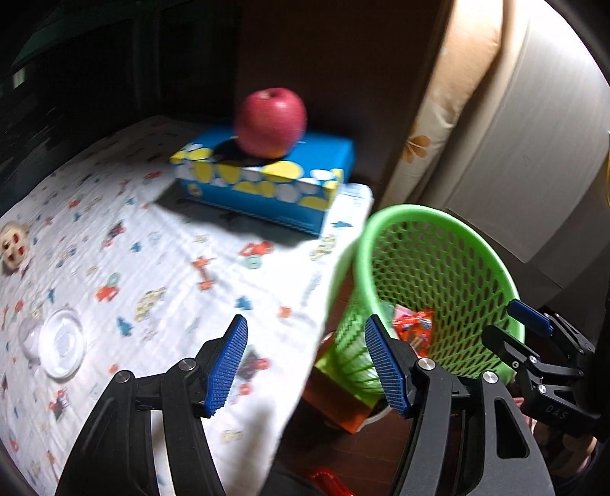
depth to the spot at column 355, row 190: 36.2 cm
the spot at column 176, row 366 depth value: 7.1 cm
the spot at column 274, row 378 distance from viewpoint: 19.4 cm
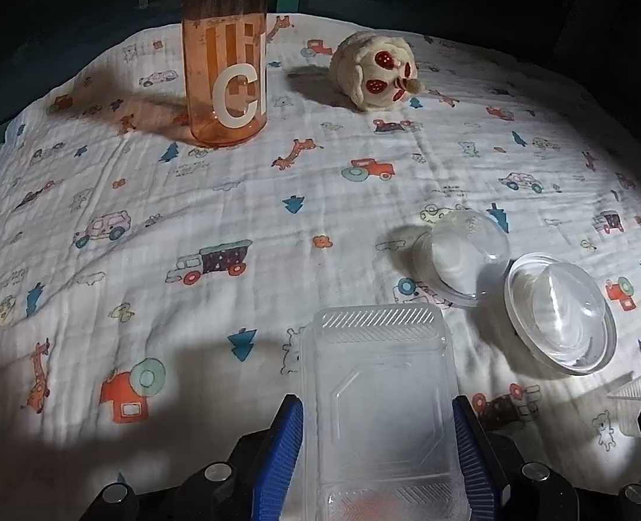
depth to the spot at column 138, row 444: 15.2 cm
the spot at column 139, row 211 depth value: 25.5 cm
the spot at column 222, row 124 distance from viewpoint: 28.8 cm
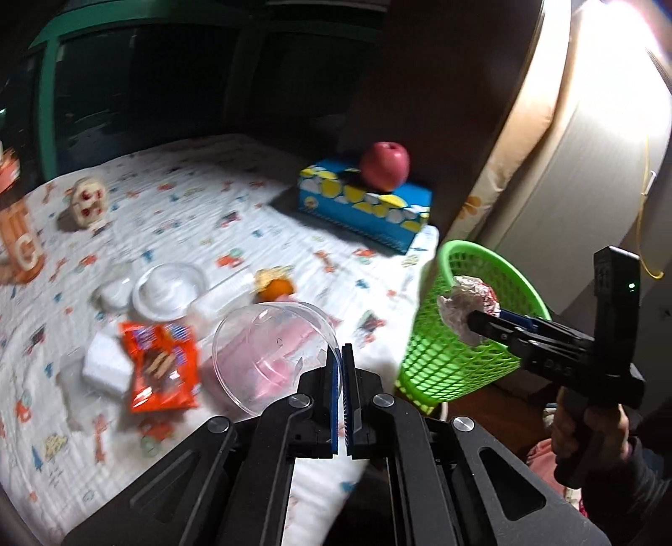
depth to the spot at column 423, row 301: 37.6 cm
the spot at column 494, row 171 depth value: 62.6 cm
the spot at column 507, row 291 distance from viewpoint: 45.9 cm
